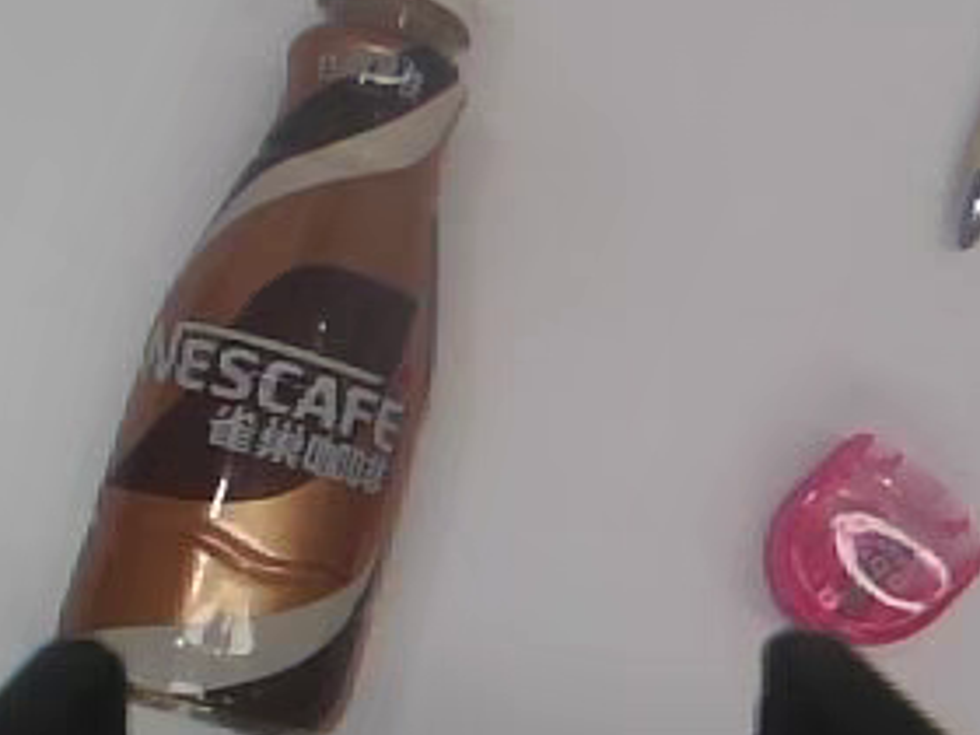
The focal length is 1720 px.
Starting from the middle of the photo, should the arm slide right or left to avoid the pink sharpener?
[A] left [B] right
A
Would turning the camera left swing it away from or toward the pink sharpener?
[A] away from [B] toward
A
